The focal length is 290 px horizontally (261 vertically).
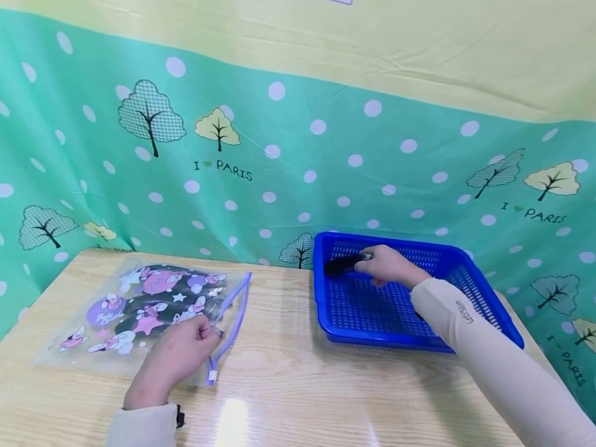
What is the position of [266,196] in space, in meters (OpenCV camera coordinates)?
(-0.061, -0.056, 0.548)

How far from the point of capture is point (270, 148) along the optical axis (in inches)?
18.82

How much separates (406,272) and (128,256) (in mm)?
583

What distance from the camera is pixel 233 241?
633mm

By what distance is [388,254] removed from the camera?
20.09 inches

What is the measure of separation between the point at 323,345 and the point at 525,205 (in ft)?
1.602

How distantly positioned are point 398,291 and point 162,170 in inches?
21.98

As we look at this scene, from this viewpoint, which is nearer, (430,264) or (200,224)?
(200,224)

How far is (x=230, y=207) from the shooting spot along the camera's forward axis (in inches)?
22.86

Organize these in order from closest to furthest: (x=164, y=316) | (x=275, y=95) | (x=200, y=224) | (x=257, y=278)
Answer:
1. (x=275, y=95)
2. (x=164, y=316)
3. (x=200, y=224)
4. (x=257, y=278)

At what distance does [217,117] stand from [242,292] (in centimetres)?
36.1

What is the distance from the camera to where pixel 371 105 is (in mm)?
457

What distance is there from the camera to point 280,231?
614 millimetres

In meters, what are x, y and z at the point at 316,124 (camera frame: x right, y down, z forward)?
(0.031, -0.184, 0.485)

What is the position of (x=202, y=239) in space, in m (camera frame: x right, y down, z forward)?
(-0.207, 0.038, 0.618)

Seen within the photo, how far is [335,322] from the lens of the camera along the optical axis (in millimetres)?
578

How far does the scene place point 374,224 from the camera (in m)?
0.637

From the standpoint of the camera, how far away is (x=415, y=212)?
60.6 centimetres

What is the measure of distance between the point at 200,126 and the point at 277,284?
387 mm

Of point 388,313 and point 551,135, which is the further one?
point 388,313

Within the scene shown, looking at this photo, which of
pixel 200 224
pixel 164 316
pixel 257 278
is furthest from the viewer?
pixel 257 278

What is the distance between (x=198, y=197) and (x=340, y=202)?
280mm

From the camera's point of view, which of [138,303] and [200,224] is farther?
[200,224]
